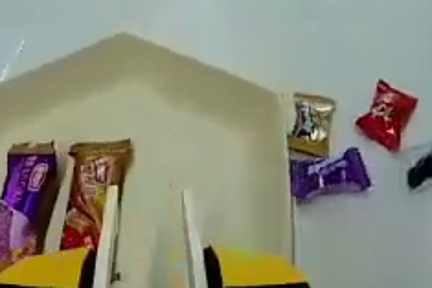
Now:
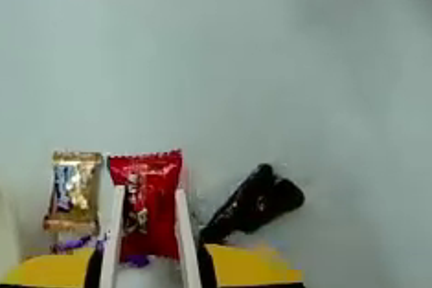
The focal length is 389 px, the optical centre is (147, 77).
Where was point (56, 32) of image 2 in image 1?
[290, 7]
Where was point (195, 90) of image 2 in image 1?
[403, 75]
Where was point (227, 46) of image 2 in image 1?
[424, 52]
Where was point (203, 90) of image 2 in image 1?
[408, 77]
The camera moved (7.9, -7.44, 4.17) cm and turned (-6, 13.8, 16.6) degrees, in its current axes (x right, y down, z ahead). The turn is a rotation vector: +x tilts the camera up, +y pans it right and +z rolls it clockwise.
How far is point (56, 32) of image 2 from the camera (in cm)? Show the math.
Same point in image 1: (290, 7)
Lens distortion: too large to triangulate
Depth by eye ≈ 25.3 cm
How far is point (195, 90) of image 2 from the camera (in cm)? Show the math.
Same point in image 1: (403, 75)
Lens distortion: too large to triangulate
Depth by eye ≈ 21.1 cm
